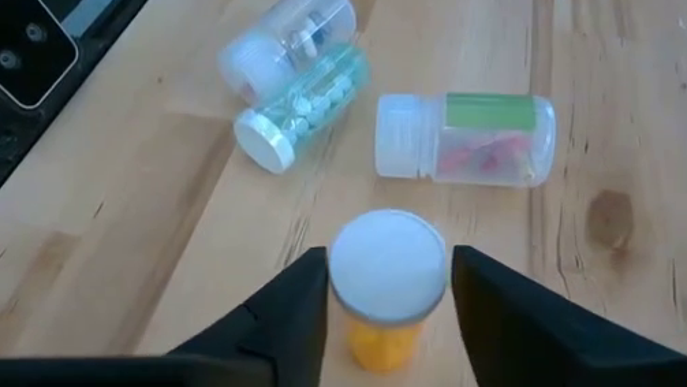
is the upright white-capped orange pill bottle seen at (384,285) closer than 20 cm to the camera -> Yes.
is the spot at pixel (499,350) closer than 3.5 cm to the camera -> No.
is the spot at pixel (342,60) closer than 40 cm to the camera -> Yes.
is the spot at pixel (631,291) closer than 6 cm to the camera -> No.
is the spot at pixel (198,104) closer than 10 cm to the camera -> No.
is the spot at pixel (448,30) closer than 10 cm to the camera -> No.
